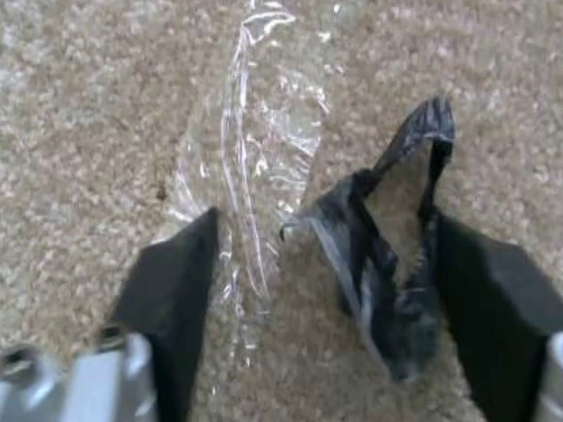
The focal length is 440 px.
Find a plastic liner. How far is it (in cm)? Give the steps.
Pixel: (254, 129)
Edges: (199, 99), (320, 138)
Apparent size = √((320 - 199)² + (138 - 99)²) = 127 px
Real size ≈ 3.9 cm
Distance = focal length × real size / apparent size = 440 × 3.9 / 127 = 13.5 cm
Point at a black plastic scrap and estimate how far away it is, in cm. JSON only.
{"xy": [398, 319], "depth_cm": 11.7}
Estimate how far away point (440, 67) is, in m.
0.141
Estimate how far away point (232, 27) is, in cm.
14.6
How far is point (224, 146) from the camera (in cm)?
13.8
